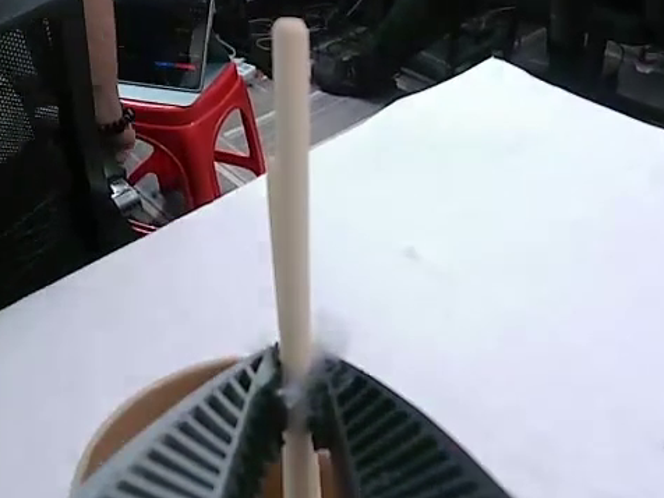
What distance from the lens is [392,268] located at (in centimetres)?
47.3

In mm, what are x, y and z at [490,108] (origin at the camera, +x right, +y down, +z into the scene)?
(159, -141, 633)

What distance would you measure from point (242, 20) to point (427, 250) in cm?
195.5

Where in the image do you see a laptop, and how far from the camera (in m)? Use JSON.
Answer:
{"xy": [165, 39], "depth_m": 1.261}

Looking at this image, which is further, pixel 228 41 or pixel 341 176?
pixel 228 41

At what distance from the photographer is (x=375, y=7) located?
7.822 feet

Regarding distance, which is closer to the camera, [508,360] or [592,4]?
[508,360]

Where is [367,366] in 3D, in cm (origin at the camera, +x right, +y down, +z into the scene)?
(2.3, 7.6, 40.9)

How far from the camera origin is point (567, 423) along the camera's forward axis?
37.5 cm

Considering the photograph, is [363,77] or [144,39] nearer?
[144,39]

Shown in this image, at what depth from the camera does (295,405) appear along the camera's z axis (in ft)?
0.422

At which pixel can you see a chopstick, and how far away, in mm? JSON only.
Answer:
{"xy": [290, 186], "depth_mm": 124}

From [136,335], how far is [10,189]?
0.249 m

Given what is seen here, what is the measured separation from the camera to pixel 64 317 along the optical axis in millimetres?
448

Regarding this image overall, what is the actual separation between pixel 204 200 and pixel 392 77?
982mm

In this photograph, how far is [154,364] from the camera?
41.5cm

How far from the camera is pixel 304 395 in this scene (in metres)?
0.128

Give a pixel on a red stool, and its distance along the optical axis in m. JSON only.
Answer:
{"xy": [193, 137], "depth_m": 1.247}

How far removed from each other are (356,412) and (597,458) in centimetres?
30.3

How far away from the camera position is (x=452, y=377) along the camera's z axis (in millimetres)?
401
